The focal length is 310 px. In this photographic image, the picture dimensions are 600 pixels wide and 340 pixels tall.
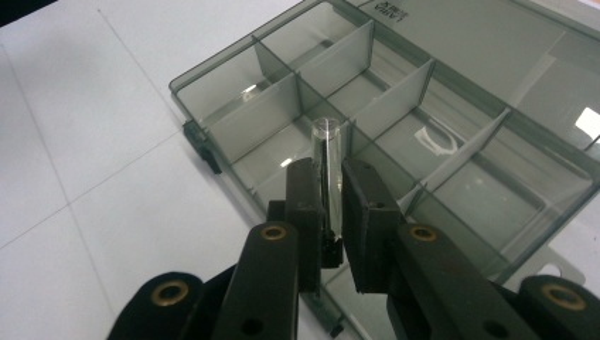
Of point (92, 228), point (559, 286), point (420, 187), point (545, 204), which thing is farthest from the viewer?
point (92, 228)

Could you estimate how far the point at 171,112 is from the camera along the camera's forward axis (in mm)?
235

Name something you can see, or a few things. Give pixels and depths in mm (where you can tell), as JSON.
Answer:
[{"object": "small clear tube", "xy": [329, 170]}, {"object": "smoky translucent plastic organiser box", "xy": [395, 106], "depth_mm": 185}]

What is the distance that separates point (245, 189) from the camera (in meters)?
0.149

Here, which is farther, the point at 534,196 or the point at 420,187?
the point at 534,196

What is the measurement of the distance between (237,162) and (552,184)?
0.188 m

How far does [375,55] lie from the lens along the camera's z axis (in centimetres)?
23.4

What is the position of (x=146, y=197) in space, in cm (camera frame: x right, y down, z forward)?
(-10.1, 1.9, 20.3)

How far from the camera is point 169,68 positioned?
10.14 inches

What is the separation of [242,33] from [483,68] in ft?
0.630

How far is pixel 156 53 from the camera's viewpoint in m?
0.268

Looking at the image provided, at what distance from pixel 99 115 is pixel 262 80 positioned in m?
0.133

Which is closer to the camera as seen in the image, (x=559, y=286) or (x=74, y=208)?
(x=559, y=286)

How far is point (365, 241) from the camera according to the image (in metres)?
0.074

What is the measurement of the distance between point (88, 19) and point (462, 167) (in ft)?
1.186

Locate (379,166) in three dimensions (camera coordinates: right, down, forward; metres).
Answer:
(0.042, -0.002, 0.160)

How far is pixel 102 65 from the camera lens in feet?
0.884

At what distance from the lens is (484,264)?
0.132 m
